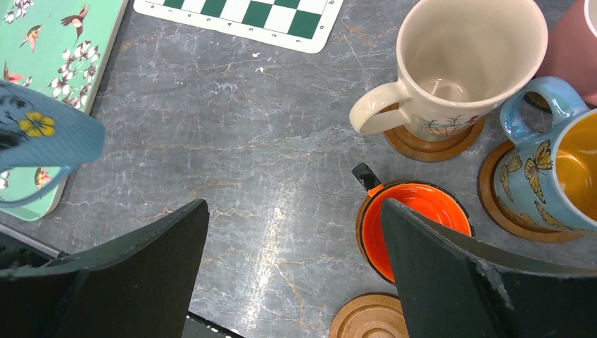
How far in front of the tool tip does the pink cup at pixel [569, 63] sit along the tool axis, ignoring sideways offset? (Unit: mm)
148 mm.
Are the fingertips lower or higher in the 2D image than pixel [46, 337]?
Higher.
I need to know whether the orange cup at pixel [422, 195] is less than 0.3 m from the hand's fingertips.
Yes.
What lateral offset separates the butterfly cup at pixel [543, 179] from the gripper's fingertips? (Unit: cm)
17.2 cm right.
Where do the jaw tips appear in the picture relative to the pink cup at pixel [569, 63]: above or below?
Below.
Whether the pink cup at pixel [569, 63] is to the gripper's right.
Yes.
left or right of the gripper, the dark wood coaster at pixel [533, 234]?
Right.
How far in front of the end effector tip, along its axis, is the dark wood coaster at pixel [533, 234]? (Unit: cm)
5.6 cm.
